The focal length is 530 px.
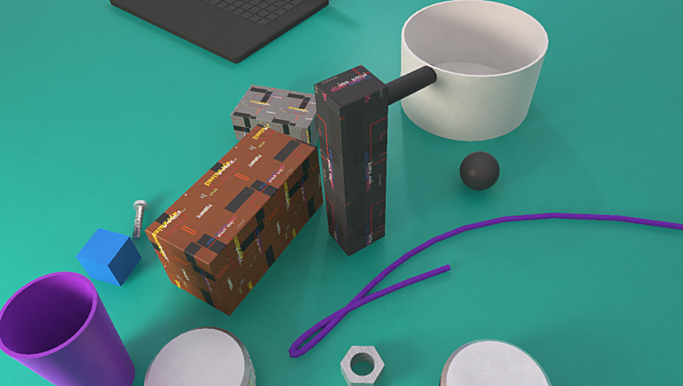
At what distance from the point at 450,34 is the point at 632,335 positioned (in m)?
0.437

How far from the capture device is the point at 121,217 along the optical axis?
58.6 cm

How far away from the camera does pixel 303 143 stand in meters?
0.528

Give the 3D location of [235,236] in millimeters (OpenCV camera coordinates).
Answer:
(-90, 37, 454)

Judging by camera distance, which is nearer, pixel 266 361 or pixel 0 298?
pixel 266 361

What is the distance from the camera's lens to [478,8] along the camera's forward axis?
27.14 inches

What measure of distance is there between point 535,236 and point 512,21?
0.971 feet

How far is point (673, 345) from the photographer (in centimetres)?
45.8

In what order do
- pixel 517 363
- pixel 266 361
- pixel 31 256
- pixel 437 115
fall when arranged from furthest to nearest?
1. pixel 437 115
2. pixel 31 256
3. pixel 266 361
4. pixel 517 363

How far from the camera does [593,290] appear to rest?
498 mm

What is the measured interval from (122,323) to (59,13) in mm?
656

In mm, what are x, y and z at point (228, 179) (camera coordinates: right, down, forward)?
(-106, -12, 498)

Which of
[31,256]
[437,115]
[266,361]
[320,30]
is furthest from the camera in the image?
[320,30]

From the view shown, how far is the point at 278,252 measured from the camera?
1.756 ft

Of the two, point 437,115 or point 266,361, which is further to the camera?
point 437,115

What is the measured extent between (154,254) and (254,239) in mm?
134

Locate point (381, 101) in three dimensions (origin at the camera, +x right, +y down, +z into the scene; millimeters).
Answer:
(31, -72, 418)

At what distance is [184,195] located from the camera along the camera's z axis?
488 mm

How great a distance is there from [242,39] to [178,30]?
0.362 ft

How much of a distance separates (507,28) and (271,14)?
1.215 ft

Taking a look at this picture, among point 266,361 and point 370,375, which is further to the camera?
point 266,361

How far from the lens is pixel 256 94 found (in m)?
0.659

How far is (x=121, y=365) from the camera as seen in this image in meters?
0.429
